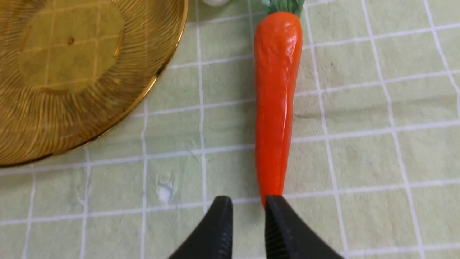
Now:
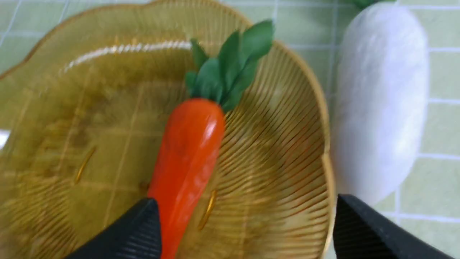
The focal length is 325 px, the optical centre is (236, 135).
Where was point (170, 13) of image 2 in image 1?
out of view
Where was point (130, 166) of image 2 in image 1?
[58, 31]
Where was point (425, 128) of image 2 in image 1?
out of view
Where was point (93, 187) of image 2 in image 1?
[33, 51]
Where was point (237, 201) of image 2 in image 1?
[137, 36]
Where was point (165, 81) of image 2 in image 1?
out of view
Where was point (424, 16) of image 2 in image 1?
out of view
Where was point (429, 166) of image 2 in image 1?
out of view
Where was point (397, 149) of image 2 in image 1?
out of view
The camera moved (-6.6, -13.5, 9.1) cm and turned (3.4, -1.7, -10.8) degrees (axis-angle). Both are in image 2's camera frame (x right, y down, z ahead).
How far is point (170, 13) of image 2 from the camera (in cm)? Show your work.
Same point in image 1: out of view, so can't triangulate
Depth by eye: about 23.2 cm
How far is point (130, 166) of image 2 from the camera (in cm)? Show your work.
Same point in image 1: (58, 31)
Lens distortion: small
With the camera's turn undone = (58, 31) rotated by (-3.4, 1.7, 10.8) degrees = (94, 24)
Disparity in y = 24 - 166 = -142 px
Pixels from centre = 24 - 135 = -111 px
Depth = (focal length * move down - pixels from centre * move ahead) / disparity = (325 * (-13.5) - (-111) * 9.1) / (-142) = (-4387.5 - (-1010.1)) / (-142) = -3377.4 / (-142) = 23.8 cm
